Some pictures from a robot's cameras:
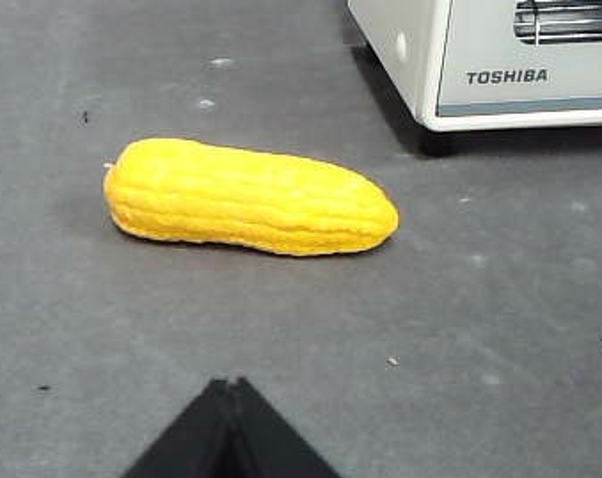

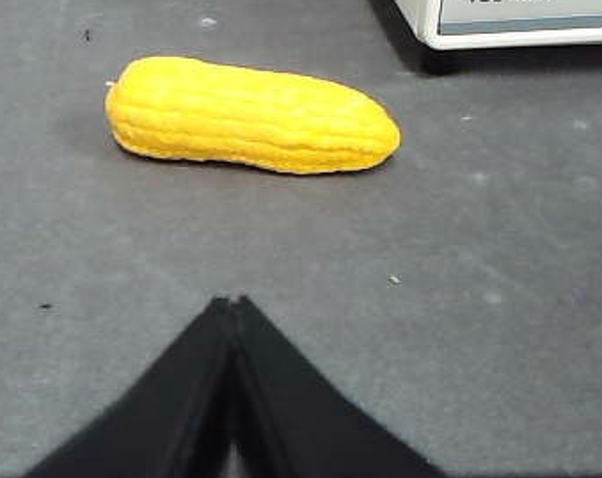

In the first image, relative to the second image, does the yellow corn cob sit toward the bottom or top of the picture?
bottom
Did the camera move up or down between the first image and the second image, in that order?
down
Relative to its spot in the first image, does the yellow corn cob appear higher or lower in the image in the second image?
higher
